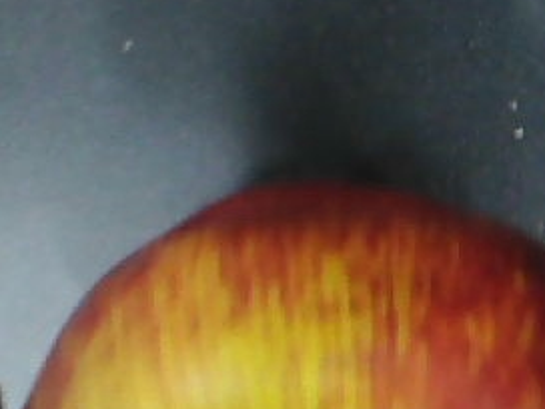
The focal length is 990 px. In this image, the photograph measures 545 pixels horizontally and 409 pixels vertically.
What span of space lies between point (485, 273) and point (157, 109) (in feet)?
0.260

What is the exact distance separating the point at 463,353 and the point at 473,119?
0.068 meters

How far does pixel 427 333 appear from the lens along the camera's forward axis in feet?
0.297

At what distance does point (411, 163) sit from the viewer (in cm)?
15.5

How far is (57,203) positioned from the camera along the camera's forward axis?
170 mm

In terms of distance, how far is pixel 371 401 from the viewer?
0.287 feet

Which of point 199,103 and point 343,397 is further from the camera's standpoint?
point 199,103

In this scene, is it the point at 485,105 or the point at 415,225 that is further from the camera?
the point at 485,105

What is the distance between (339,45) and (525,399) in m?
0.078

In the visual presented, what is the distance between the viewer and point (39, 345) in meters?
0.178

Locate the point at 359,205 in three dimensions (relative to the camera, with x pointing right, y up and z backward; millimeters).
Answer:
(10, 0, -107)

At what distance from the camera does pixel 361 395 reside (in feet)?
0.288

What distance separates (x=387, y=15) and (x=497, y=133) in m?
0.025

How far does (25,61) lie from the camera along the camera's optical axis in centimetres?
16.4

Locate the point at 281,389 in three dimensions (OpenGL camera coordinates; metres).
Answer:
(0.001, -0.017, -0.089)

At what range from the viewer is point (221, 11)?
0.510 ft

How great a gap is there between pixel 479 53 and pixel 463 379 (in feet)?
0.240

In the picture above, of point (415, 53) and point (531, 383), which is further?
point (415, 53)

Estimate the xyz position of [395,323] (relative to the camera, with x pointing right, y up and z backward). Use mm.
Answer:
(12, -11, -91)

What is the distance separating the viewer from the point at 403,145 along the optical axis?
15.5 cm

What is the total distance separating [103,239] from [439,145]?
5.9 cm
